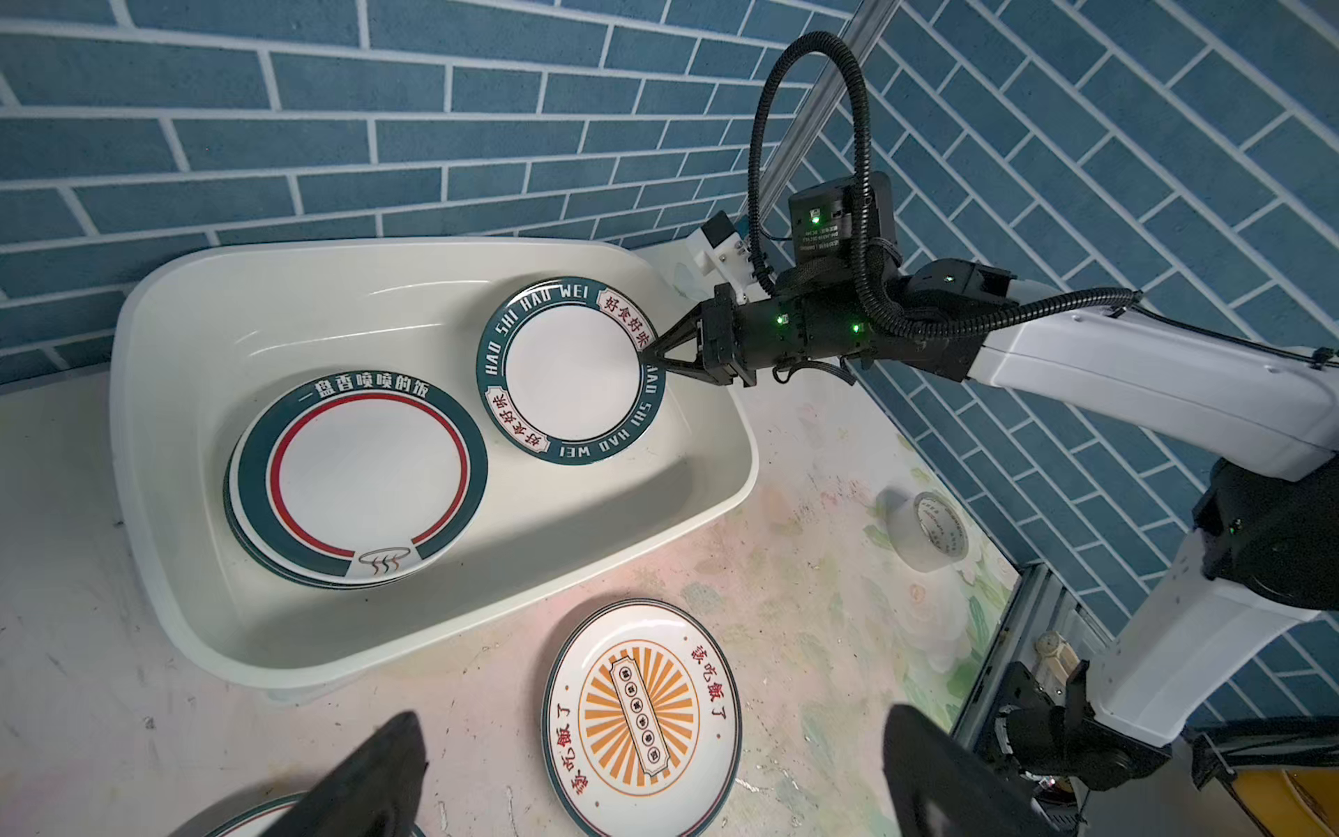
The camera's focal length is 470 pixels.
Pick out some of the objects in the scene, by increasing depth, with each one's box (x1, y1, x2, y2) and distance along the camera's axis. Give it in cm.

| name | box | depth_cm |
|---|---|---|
| white plastic tub | [111, 238, 757, 689] | 36.8 |
| white tape roll | [886, 492, 969, 573] | 60.5 |

